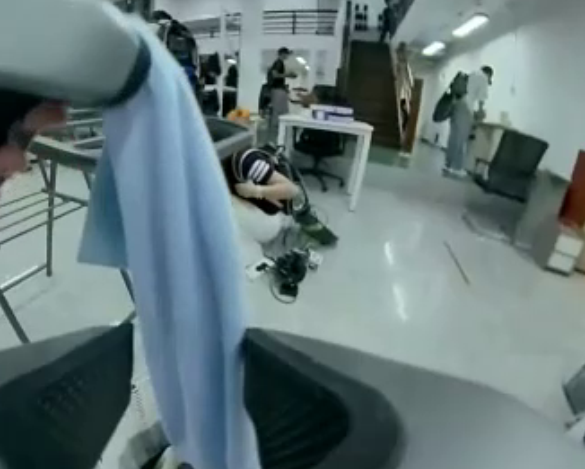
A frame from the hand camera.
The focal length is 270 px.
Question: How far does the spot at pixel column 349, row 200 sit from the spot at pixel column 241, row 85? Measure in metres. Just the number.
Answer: 1.995

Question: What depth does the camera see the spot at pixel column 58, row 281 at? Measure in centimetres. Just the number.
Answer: 101.6

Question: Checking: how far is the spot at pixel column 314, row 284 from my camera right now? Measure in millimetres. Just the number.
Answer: 1510

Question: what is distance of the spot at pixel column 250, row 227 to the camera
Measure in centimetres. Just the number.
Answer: 141.6

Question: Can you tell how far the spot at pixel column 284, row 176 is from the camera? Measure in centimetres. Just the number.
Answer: 143.7

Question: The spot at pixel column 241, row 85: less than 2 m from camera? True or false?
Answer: False

